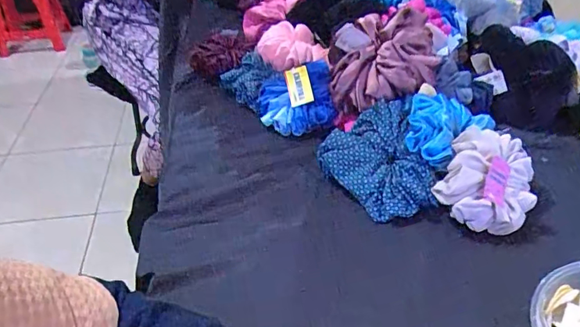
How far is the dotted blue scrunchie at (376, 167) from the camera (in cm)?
50.9
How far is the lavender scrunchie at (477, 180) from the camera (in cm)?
47.5
